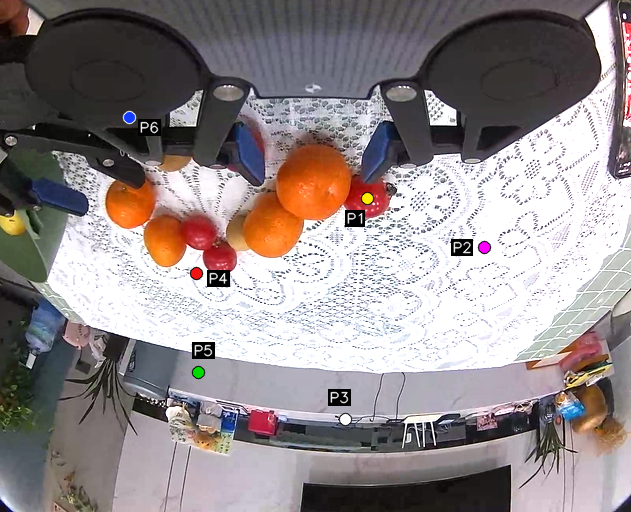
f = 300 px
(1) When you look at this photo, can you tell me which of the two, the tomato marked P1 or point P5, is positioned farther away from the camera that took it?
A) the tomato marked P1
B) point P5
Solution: B
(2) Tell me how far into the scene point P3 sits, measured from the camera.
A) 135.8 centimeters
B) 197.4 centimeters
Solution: A
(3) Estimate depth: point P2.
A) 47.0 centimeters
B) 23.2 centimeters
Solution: B
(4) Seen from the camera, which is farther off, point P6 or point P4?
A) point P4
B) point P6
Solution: A
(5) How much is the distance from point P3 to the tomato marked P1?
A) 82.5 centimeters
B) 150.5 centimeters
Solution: B
